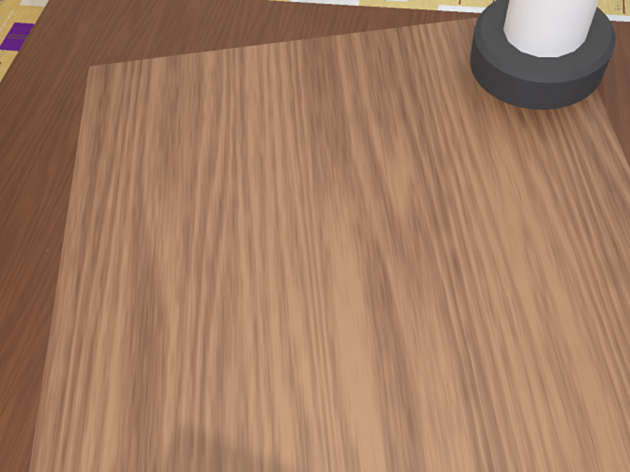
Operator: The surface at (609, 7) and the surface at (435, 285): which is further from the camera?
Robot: Probably the surface at (609, 7).
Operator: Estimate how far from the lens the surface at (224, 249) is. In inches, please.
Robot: About 17.6 inches.
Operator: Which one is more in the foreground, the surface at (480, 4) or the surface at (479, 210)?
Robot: Looks like the surface at (479, 210).
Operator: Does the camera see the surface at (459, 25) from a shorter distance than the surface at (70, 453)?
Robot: No.
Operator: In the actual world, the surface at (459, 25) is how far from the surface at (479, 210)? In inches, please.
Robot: Estimated: 7.0 inches.
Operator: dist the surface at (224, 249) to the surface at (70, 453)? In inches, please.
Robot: Best guess: 6.2 inches.
